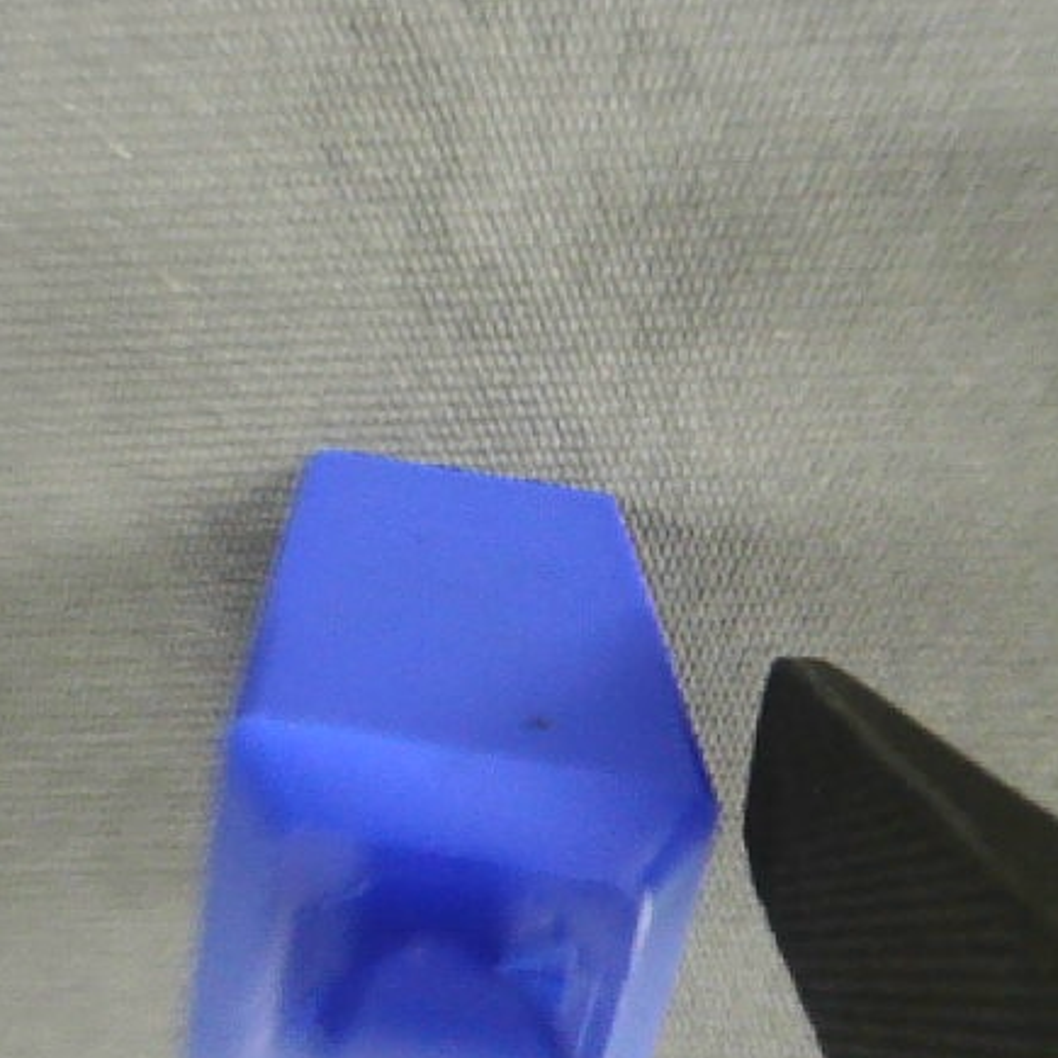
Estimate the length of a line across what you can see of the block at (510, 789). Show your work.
Actual span: about 4.1 cm
Edges: (223, 752), (713, 816)
Span in the image = sqrt((713 - 223)^2 + (816 - 752)^2) = 494 px
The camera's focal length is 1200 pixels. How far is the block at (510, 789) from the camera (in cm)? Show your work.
Depth = focal length * actual span / span in the image = 1200 * 4.1 / 494 = 10.0 cm
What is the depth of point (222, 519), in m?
0.172
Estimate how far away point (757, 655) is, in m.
0.170
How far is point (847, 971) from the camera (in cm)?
9.6
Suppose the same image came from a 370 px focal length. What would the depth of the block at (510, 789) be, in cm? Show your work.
Depth = focal length * actual span / span in the image = 370 * 4.1 / 494 = 3.1 cm
